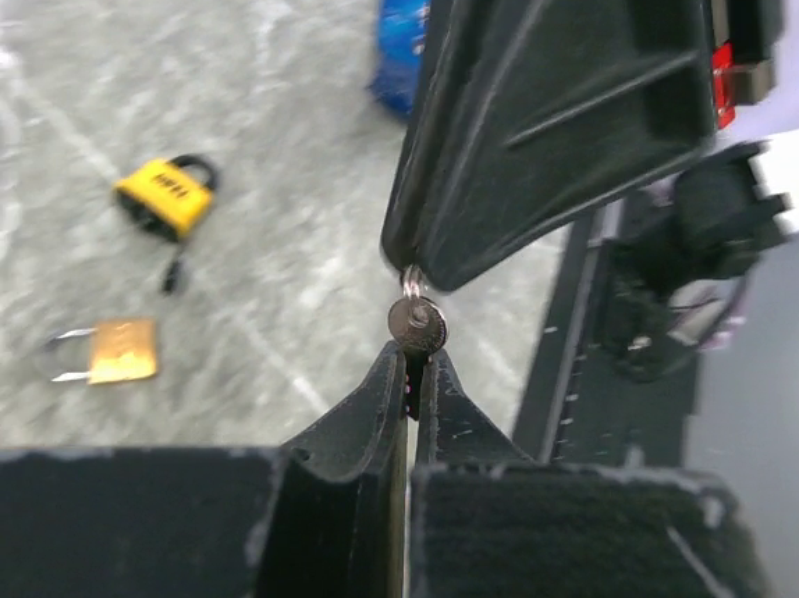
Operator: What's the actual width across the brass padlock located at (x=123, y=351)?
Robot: 0.03 m
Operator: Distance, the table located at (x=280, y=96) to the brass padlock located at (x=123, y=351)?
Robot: 0.24 m
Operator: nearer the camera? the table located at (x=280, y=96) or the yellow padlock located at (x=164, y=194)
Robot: the yellow padlock
